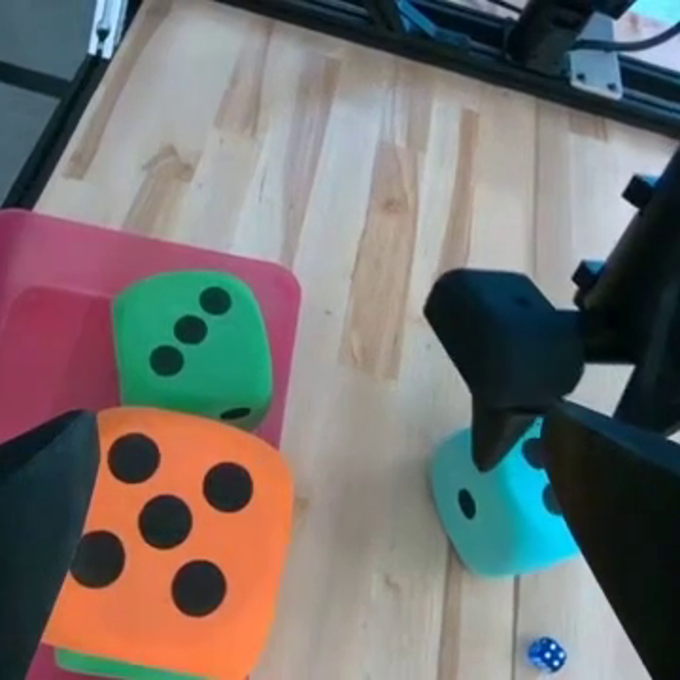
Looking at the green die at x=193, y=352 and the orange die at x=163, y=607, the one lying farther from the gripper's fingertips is the green die.
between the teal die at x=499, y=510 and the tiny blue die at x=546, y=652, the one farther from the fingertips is the tiny blue die.
